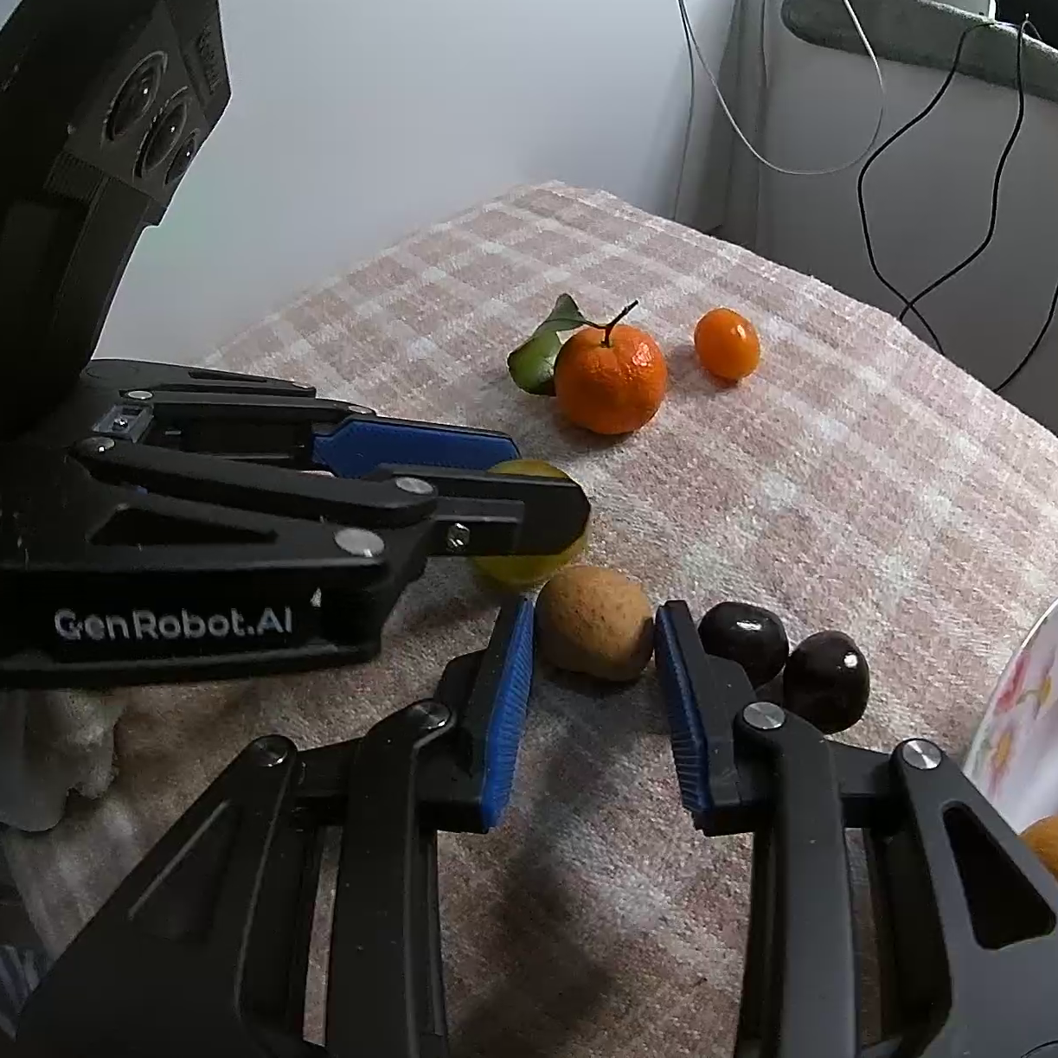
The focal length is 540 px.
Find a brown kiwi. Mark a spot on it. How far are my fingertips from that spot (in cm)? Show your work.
Where the fingertips would meet: pixel (593, 626), depth ≈ 12.9 cm
Brown kiwi: pixel (596, 620), depth ≈ 11.7 cm
Ahead = object depth - fingertip depth = 11.7 - 12.9 = -1.2 cm
Right of the fingertips ≈ 0.1 cm
Down from the fingertips ≈ -0.5 cm
Total distance = √(ahead² + right² + down²) = √((-1.2)² + 0.1² + (-0.5)²) = 1.3 cm
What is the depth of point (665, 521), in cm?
15.9
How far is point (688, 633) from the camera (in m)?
0.11
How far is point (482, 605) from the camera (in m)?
0.14
